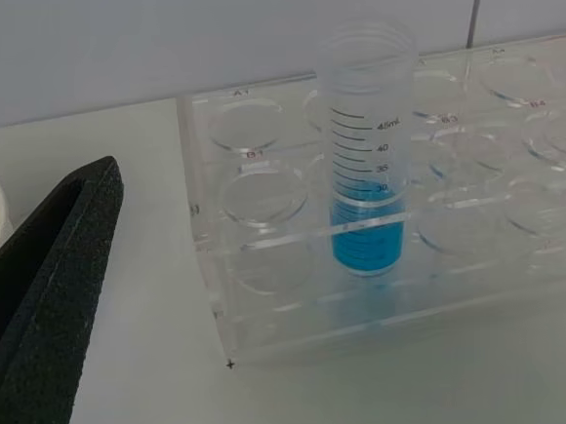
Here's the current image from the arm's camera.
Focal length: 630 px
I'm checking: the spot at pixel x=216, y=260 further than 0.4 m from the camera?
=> no
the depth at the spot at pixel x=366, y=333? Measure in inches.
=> 10.7 in
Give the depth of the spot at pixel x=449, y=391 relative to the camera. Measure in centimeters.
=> 25.0 cm
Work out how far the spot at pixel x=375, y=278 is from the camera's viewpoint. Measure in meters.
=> 0.275 m
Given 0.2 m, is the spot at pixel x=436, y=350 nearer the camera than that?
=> no
